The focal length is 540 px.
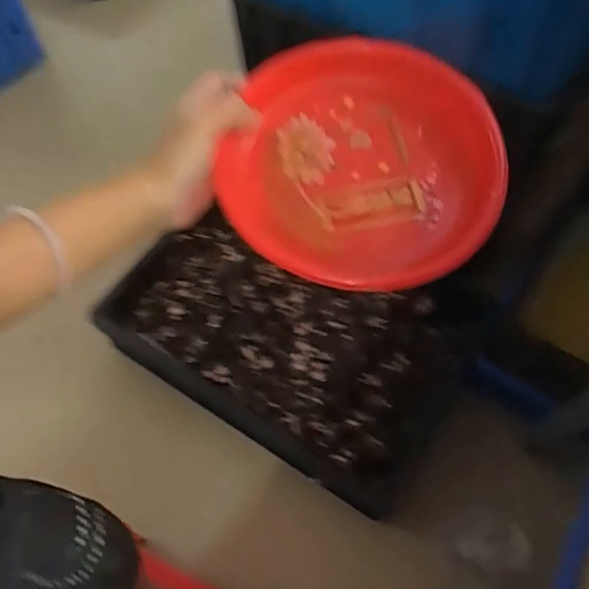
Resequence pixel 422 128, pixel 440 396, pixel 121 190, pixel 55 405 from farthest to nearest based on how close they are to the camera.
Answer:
pixel 55 405 > pixel 440 396 > pixel 422 128 > pixel 121 190

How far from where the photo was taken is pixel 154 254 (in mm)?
1037

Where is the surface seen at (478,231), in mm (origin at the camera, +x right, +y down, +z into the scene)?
(120, -41, 351)

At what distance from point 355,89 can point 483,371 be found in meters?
0.576

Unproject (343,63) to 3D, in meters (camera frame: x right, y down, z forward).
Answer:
(0.038, -0.176, 0.411)

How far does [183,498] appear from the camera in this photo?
3.230 feet

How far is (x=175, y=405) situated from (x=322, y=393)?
1.002 ft

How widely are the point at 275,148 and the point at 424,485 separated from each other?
0.648 m

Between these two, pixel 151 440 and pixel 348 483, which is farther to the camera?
pixel 151 440

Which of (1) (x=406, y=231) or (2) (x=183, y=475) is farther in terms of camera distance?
(2) (x=183, y=475)

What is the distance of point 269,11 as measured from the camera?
84.9cm

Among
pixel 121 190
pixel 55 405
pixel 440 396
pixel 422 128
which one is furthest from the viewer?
pixel 55 405

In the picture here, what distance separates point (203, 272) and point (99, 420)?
332 mm

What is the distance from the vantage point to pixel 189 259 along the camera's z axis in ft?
3.344

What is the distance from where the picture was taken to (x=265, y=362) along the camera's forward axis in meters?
0.895

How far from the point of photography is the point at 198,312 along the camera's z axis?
96.5 cm

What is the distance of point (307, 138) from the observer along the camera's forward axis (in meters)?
0.418

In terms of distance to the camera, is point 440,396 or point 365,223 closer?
point 365,223

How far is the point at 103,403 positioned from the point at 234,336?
289mm

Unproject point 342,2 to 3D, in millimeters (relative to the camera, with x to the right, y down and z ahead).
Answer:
(73, -444, 818)

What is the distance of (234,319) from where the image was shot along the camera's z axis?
2.989 ft

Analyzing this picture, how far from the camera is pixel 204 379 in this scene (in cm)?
92.2

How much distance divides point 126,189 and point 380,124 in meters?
0.195
